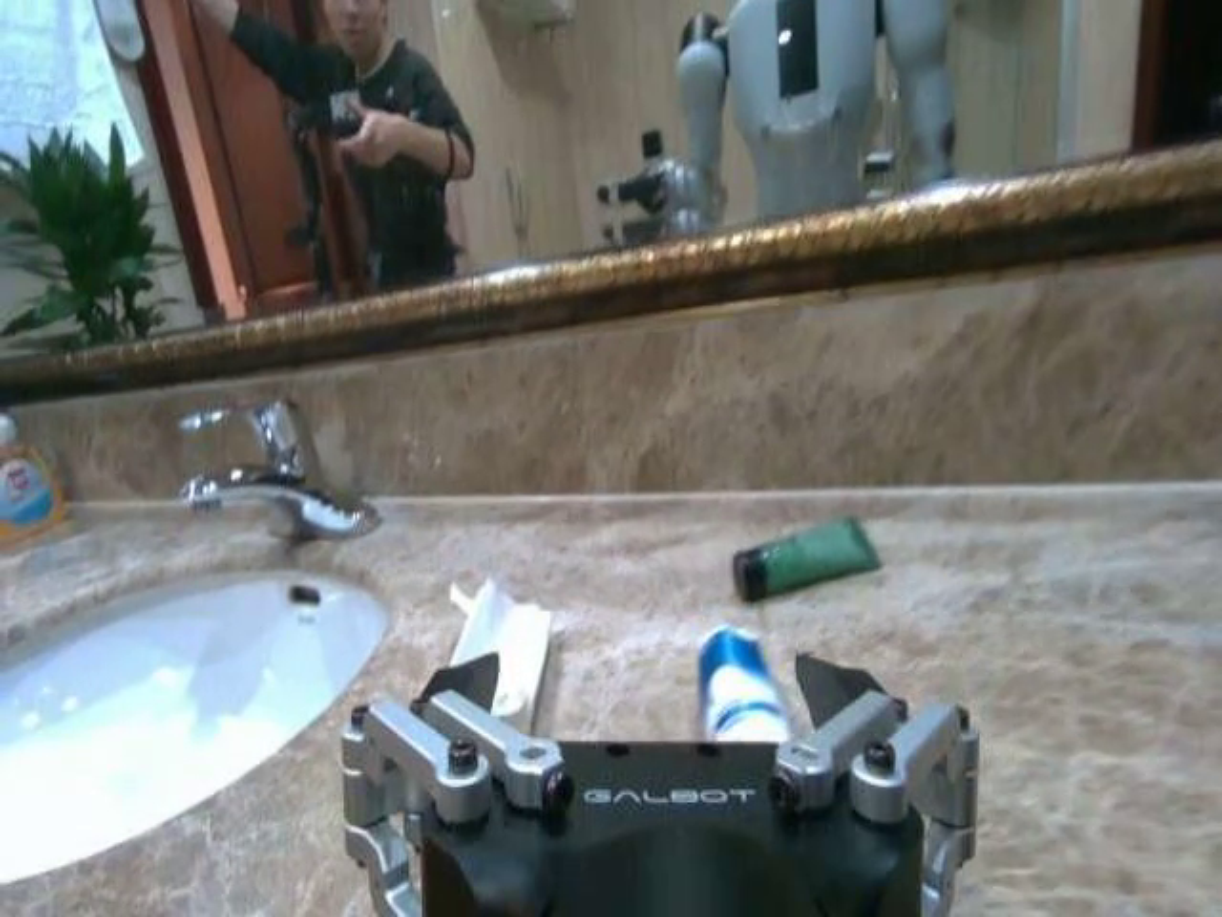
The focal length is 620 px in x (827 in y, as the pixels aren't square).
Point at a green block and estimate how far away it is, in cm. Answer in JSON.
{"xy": [804, 558], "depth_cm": 42.3}
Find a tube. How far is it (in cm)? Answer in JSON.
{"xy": [737, 684], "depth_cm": 29.3}
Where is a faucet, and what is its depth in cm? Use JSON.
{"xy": [277, 480], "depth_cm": 62.7}
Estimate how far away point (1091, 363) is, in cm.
45.0
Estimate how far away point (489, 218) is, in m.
2.422
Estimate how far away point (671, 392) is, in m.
0.573
